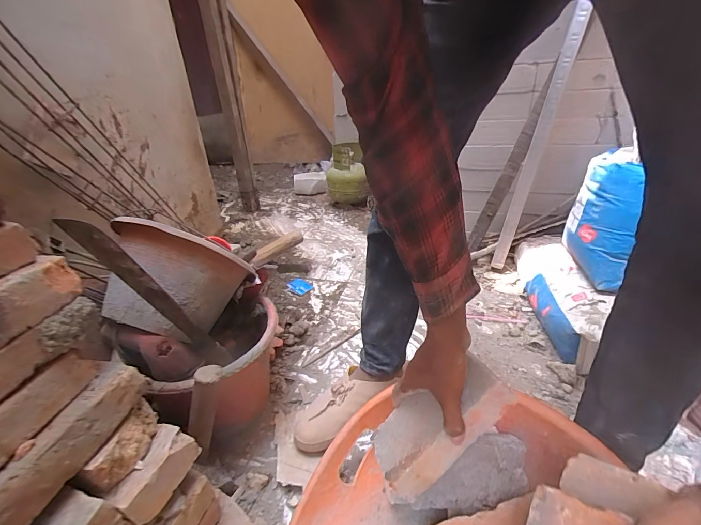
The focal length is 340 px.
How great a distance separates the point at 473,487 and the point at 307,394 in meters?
0.378

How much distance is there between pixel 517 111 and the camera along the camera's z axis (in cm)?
102.0

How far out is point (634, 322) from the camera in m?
0.407

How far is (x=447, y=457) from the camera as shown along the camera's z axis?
402 millimetres

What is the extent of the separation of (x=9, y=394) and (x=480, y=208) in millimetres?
1123

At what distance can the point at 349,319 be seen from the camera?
970 mm

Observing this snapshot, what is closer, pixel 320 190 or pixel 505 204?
pixel 505 204

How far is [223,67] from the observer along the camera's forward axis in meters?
1.567

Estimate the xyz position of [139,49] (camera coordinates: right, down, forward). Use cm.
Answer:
(-67.4, -67.9, 108.6)

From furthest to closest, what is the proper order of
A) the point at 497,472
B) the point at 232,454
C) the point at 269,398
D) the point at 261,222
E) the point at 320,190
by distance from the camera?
the point at 320,190 → the point at 261,222 → the point at 269,398 → the point at 232,454 → the point at 497,472

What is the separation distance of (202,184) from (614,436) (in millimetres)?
1447

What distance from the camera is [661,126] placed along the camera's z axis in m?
0.382

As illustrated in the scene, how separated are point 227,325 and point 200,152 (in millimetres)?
960

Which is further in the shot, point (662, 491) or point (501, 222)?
point (501, 222)

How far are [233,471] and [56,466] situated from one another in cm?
36.2

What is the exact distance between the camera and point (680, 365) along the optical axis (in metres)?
0.377

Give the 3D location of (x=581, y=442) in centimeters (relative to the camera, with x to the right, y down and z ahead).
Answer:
(32.5, 25.2, 47.8)

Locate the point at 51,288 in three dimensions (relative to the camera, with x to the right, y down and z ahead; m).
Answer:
(-0.292, 0.026, 0.333)

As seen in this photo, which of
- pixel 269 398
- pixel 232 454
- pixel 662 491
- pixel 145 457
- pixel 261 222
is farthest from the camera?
pixel 261 222

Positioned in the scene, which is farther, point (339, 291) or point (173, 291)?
point (339, 291)

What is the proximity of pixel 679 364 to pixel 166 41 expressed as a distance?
1558 millimetres

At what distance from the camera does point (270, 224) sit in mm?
1749

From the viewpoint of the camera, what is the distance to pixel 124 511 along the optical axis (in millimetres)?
330
